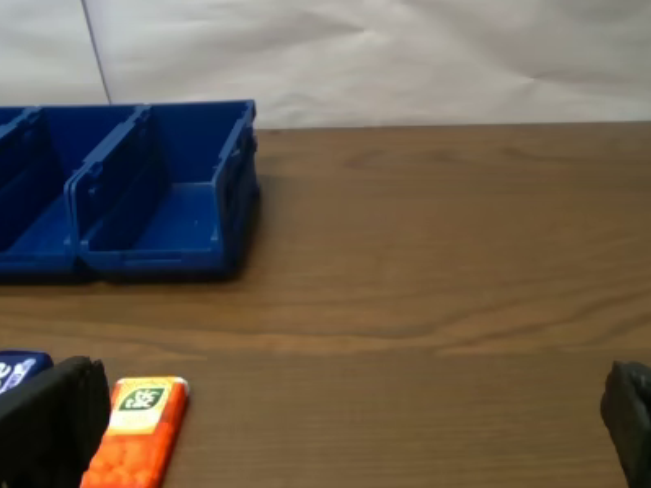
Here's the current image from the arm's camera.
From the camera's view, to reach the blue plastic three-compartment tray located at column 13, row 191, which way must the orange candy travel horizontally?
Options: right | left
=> left
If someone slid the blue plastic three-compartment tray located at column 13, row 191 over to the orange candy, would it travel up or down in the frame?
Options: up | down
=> down
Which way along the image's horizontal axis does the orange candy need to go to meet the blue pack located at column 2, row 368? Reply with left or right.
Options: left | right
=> left
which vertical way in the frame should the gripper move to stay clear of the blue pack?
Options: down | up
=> up
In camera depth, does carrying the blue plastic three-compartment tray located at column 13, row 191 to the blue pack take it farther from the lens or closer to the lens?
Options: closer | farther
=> closer
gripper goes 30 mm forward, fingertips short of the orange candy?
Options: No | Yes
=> Yes
